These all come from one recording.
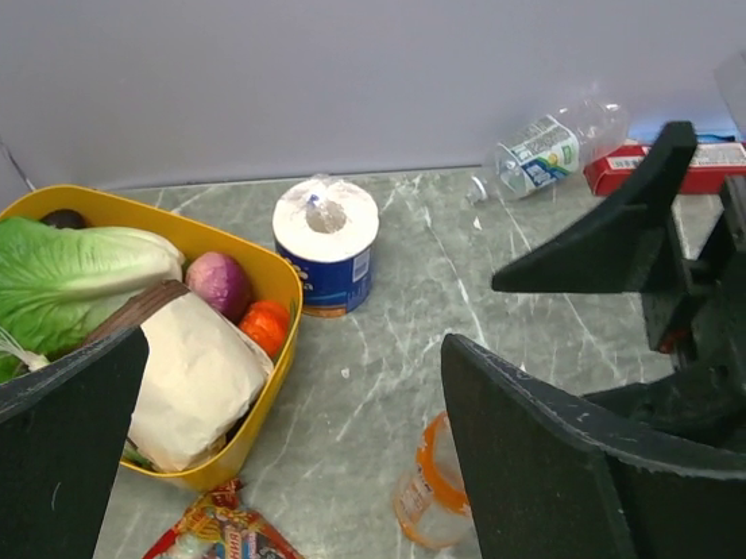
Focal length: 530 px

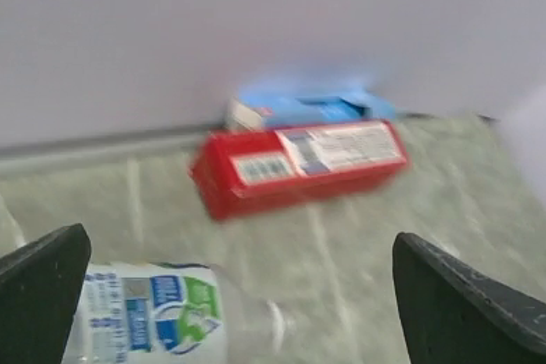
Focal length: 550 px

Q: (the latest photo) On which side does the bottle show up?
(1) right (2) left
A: 2
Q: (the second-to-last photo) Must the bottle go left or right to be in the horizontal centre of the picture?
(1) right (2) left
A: 2
